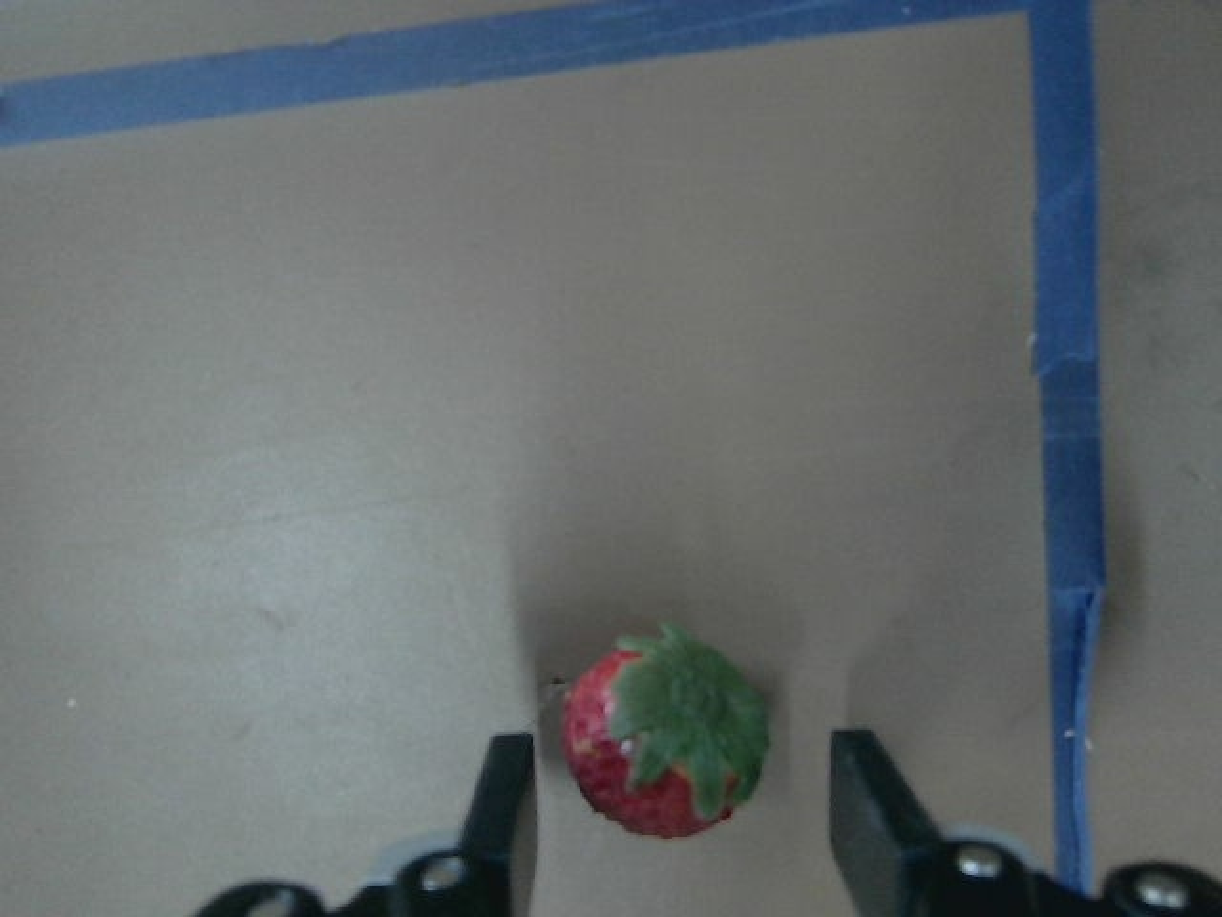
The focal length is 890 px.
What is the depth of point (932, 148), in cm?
14.7
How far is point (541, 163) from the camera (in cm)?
14.9
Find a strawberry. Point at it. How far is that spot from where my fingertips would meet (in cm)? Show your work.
Where the fingertips would meet: pixel (680, 781), depth ≈ 16.0 cm
Strawberry: pixel (663, 721), depth ≈ 13.6 cm
Forward = object depth − fingertip depth = 13.6 − 16.0 = -2.4 cm
Right of the fingertips ≈ -0.5 cm
Down from the fingertips ≈ -1.8 cm
Distance = √(forward² + right² + down²) = √((-2.4)² + (-0.5)² + (-1.8)²) = 3.0 cm
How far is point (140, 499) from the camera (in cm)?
15.9
